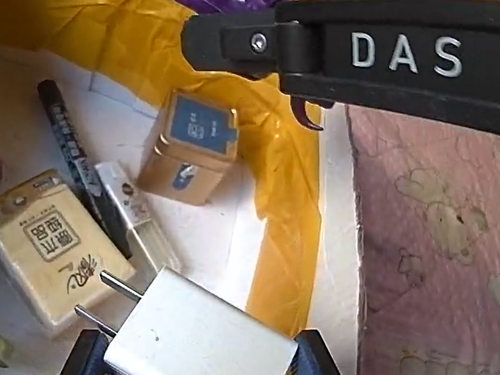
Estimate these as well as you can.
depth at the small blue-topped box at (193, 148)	25.2cm
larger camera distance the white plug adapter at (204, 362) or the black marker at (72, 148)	the black marker
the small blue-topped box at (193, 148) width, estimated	4.9cm
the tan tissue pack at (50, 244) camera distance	21.6cm
